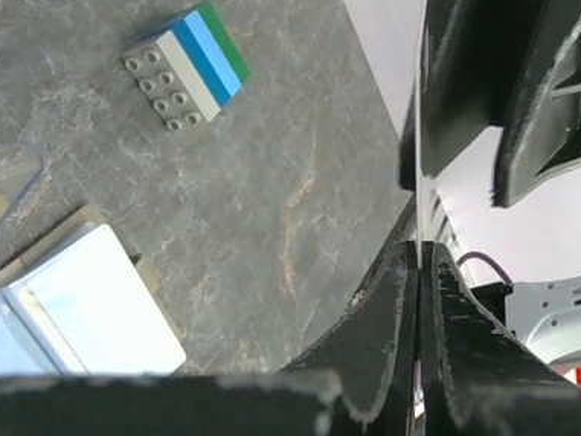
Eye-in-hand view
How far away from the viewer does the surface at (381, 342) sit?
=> About 8.9 centimetres.
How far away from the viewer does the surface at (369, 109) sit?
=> About 77.8 centimetres.
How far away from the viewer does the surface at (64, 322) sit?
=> About 36.4 centimetres.
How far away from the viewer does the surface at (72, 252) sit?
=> About 37.2 centimetres.
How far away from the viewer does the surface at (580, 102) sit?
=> About 20.0 centimetres.
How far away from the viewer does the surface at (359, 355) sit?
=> About 8.4 centimetres.
